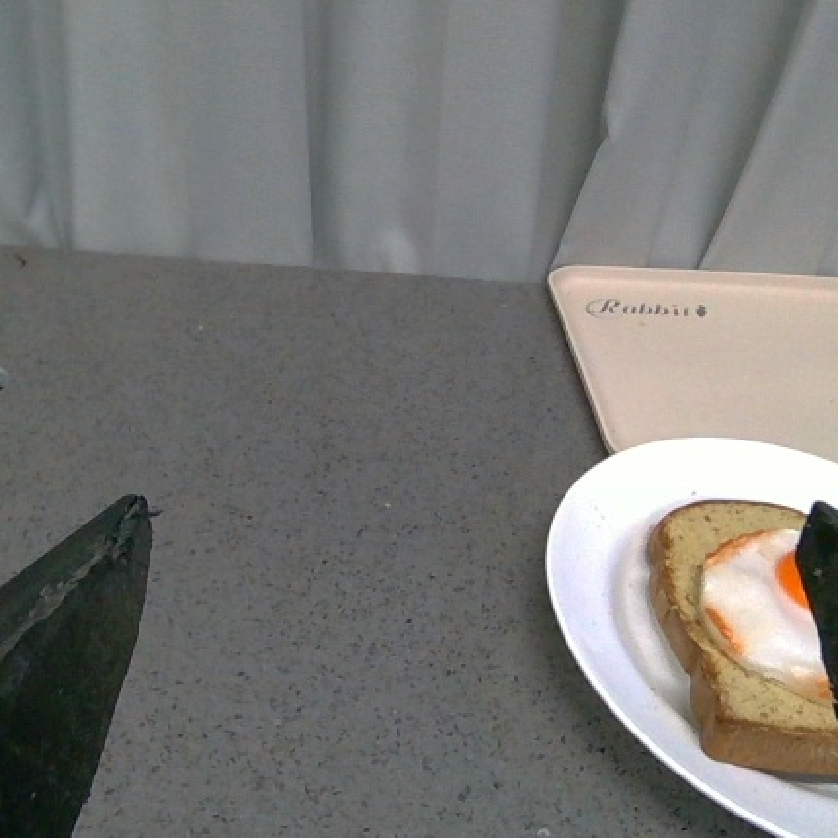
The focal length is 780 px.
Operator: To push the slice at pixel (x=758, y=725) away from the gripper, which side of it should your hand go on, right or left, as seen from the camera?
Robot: left
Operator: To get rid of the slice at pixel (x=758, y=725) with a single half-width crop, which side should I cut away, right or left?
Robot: right
